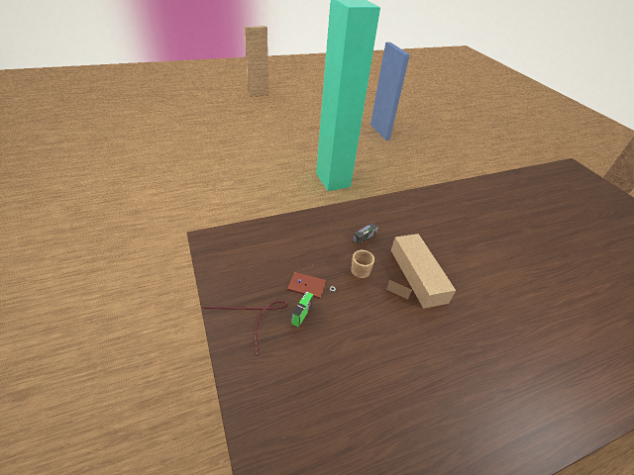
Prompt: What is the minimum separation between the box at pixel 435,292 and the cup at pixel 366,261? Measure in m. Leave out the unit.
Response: 0.099

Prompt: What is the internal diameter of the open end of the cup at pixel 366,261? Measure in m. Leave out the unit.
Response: 0.058

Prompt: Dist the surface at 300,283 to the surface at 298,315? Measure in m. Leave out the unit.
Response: 0.149

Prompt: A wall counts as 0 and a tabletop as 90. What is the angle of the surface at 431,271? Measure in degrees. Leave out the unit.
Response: 90

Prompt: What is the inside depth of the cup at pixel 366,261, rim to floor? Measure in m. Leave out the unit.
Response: 0.057

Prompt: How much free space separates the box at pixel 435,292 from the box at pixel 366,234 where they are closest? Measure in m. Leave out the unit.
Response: 0.087

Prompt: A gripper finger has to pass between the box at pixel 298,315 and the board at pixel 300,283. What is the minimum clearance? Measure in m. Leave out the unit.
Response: 0.025

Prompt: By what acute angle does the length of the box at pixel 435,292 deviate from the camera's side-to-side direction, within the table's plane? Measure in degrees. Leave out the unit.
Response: 75

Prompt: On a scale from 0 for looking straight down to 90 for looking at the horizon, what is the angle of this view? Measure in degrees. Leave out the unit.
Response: 46

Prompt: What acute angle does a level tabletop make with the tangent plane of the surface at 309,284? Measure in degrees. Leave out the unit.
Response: 0

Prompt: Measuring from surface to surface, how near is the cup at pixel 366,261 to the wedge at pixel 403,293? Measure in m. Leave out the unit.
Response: 0.067

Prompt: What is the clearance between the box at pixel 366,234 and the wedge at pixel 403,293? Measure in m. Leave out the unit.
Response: 0.182

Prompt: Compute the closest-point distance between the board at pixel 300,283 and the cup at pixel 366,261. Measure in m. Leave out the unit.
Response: 0.092

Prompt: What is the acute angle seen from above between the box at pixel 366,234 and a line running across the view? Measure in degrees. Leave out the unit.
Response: 41

